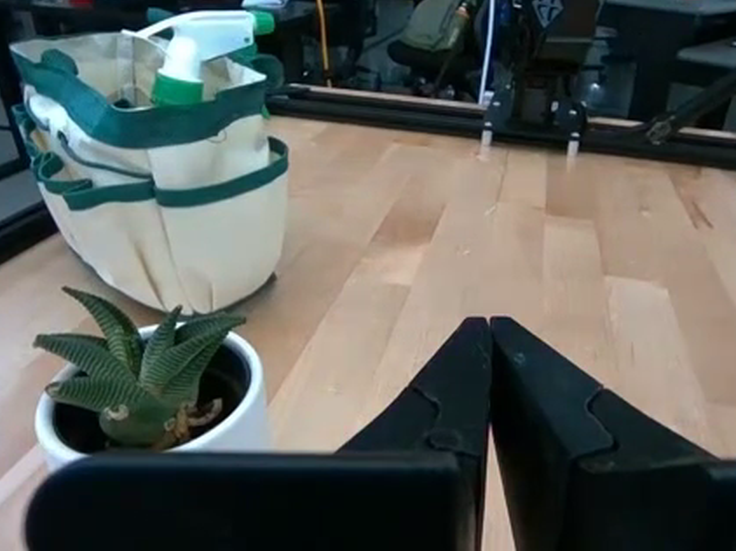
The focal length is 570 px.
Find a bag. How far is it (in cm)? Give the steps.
Pixel: (161, 178)
Edge pixels: (37, 179), (286, 165)
Span in the image = sqrt((286 - 37)^2 + (179 - 165)^2) = 249 px
Actual span ≈ 12.7 cm
Distance from the camera = focal length * actual span / span in the image = 570 * 12.7 / 249 = 29.1 cm
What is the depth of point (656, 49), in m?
1.157
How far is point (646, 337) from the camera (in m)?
0.385
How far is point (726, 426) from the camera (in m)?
0.316
